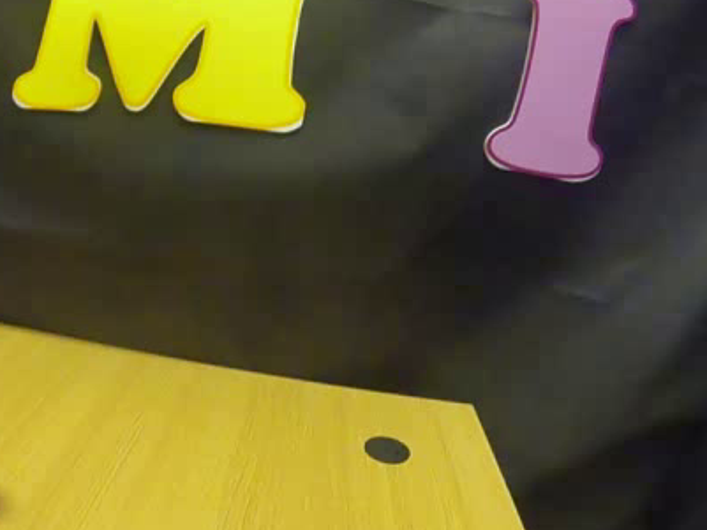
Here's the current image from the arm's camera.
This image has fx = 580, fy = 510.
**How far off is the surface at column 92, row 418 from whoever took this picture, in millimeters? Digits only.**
574

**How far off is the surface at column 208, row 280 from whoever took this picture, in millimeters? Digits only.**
686

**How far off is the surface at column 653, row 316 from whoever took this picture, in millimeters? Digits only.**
724

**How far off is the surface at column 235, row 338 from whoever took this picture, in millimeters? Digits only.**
725

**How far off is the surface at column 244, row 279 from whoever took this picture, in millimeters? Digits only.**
687

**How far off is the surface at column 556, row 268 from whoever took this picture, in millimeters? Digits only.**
699

